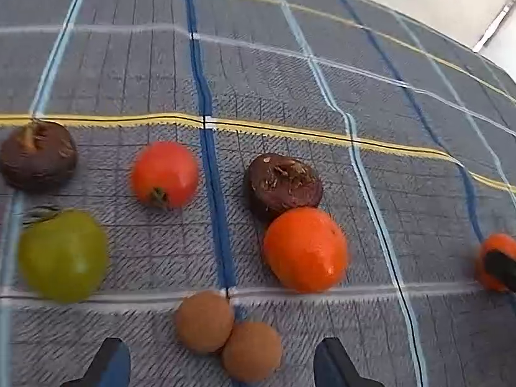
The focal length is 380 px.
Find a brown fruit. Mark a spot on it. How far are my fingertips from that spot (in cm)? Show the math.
Where the fingertips would meet: pixel (223, 347), depth ≈ 13.1 cm
Brown fruit: pixel (203, 317), depth ≈ 14.8 cm
Forward = object depth - fingertip depth = 14.8 - 13.1 = 1.7 cm
Right of the fingertips ≈ -0.8 cm
Down from the fingertips ≈ -0.7 cm
Distance = sqrt(forward^2 + right^2 + down^2) = sqrt(1.7^2 + (-0.8)^2 + (-0.7)^2) = 2.0 cm
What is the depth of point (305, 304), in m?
0.184
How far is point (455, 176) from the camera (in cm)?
27.7
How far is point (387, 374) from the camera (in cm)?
17.7
